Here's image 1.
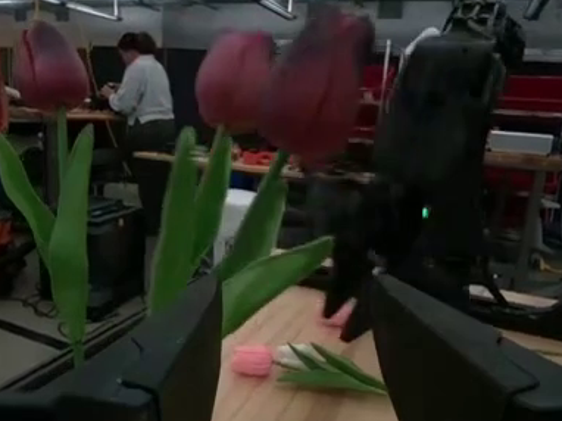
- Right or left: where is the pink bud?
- Left
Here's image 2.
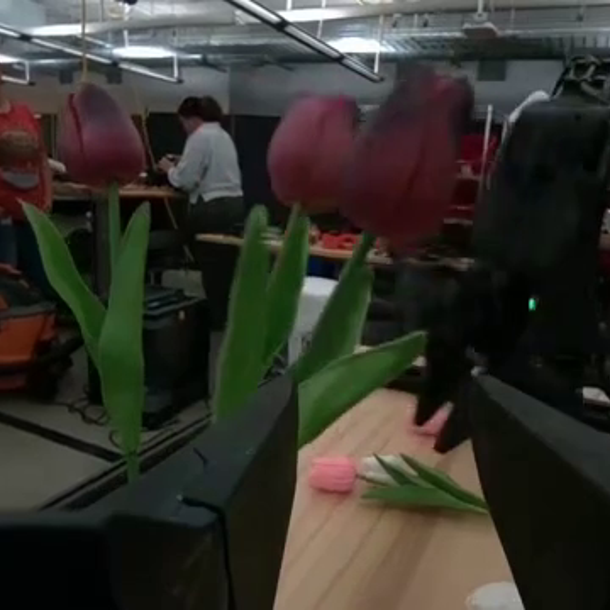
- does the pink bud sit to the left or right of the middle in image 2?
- Left
